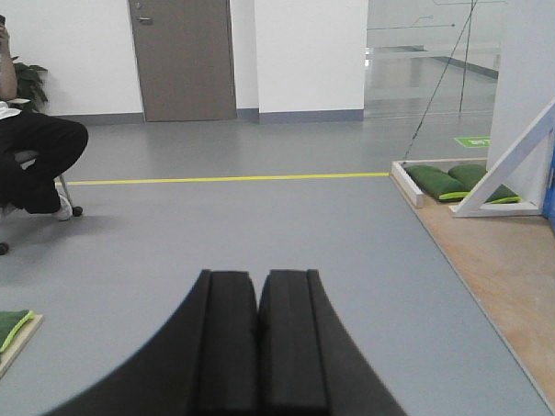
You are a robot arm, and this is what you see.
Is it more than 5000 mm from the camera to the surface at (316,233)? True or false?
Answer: False.
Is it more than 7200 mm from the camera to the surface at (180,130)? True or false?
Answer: False.
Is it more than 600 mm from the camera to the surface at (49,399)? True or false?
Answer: True.
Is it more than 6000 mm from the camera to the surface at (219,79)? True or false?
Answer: False.
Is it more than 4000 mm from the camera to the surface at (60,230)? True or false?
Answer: False.
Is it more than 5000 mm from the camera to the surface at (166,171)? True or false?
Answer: False.
